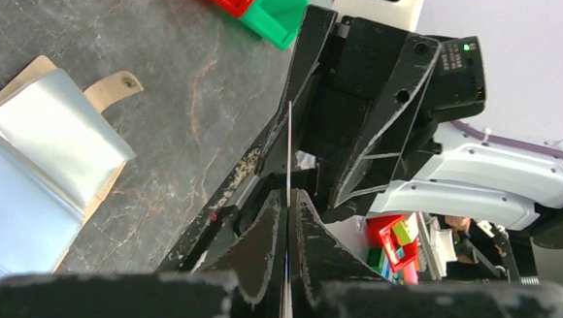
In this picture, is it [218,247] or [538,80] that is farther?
[538,80]

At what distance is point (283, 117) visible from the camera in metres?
0.25

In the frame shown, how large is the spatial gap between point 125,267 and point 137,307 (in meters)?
0.34

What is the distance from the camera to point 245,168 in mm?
535

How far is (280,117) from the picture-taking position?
0.25m

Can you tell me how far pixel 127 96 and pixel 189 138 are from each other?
4.28 inches

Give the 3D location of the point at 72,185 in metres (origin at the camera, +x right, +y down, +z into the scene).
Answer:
(-0.149, 0.019, 0.305)

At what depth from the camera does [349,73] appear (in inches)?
11.05

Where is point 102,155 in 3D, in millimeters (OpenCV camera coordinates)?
(-135, -3, 320)

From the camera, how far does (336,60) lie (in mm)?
282

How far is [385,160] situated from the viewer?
0.908ft

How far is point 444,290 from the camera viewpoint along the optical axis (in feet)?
0.11

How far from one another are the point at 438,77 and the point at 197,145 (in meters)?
0.26

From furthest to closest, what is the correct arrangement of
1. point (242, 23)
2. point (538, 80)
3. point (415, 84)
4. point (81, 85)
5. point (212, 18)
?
point (538, 80), point (242, 23), point (212, 18), point (81, 85), point (415, 84)

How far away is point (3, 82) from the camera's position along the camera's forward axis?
285 millimetres

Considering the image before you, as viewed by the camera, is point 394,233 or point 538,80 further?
point 394,233

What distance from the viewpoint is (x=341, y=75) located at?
0.28 m

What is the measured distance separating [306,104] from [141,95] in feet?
0.63

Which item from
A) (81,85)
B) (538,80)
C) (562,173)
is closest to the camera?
(81,85)

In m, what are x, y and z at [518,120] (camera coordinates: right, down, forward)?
(0.427, -0.069, 0.737)

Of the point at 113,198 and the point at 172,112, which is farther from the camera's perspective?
the point at 172,112

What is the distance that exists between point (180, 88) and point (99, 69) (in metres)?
0.10

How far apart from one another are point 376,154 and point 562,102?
0.61 meters
